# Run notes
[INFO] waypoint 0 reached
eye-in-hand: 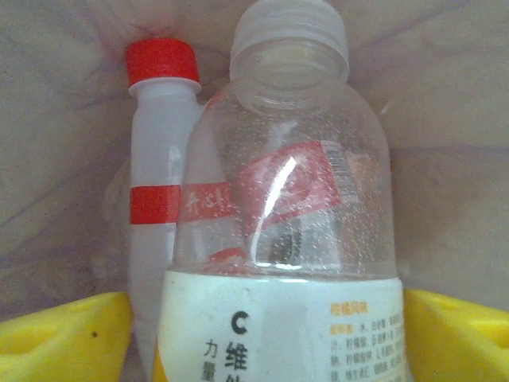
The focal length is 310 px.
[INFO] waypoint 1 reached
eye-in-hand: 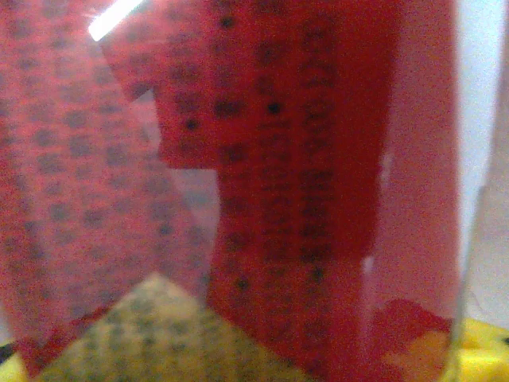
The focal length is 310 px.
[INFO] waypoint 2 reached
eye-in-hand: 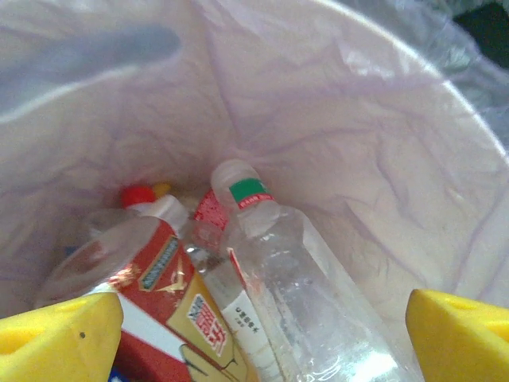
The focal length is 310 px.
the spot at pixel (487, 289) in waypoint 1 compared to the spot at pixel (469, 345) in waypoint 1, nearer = spot at pixel (469, 345) in waypoint 1
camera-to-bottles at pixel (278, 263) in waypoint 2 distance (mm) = 205
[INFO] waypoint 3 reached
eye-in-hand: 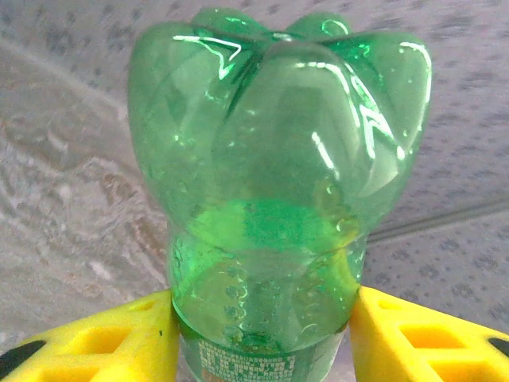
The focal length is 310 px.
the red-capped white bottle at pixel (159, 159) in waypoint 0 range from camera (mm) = 123
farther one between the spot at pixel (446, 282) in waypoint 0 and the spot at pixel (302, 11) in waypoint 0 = spot at pixel (446, 282) in waypoint 0
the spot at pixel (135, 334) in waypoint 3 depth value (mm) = 66
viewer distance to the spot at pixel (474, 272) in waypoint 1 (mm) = 280
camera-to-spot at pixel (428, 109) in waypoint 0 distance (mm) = 150
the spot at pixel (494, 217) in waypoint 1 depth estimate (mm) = 275
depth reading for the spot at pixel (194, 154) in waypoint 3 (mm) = 57
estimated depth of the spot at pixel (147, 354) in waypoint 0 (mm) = 114
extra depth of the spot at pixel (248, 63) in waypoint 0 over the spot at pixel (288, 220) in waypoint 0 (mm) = 28
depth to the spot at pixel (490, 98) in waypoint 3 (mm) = 495
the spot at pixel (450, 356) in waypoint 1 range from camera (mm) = 57
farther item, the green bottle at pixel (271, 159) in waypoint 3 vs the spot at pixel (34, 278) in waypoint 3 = spot at pixel (34, 278) in waypoint 3
